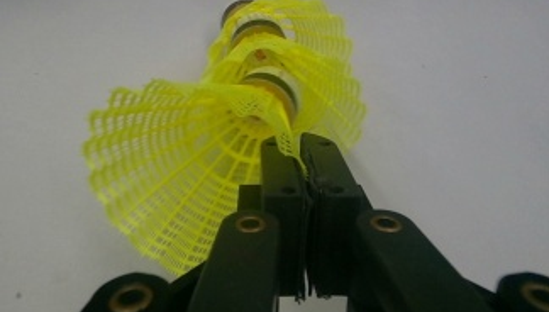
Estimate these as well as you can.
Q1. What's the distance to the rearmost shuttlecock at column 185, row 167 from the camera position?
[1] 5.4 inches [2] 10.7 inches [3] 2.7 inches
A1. [1] 5.4 inches

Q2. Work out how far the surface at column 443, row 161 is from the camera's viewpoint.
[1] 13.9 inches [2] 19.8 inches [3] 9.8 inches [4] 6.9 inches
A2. [4] 6.9 inches

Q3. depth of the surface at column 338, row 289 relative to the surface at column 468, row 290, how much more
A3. 1.0 inches

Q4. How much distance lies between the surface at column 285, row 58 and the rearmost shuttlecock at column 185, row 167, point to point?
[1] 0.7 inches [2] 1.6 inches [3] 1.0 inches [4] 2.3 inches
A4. [4] 2.3 inches

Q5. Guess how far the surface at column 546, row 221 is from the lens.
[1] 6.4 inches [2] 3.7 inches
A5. [1] 6.4 inches

